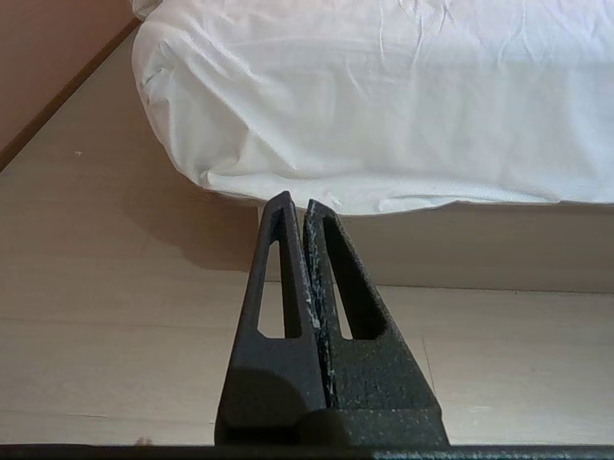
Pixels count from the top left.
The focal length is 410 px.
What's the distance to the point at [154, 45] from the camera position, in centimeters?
57.5 cm
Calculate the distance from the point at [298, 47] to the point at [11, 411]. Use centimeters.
79.4 cm
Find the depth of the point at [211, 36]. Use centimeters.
57.9 cm
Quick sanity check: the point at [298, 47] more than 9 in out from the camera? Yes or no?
Yes
